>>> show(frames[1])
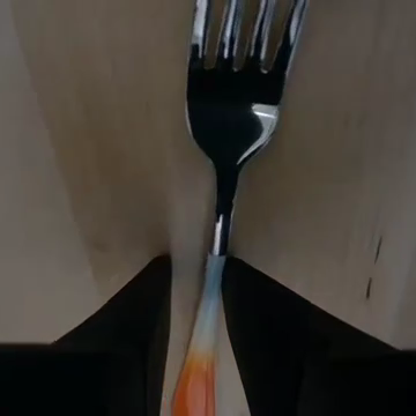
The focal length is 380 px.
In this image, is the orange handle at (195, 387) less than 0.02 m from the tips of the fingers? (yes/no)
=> No.
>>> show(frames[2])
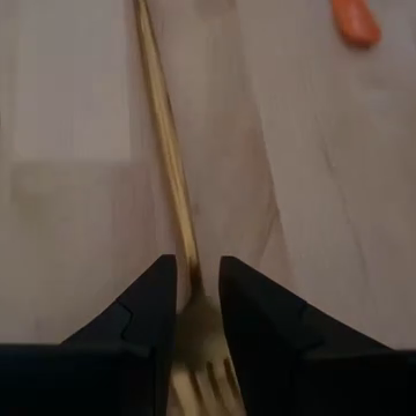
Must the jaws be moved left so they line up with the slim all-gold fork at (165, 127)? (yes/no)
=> Yes.
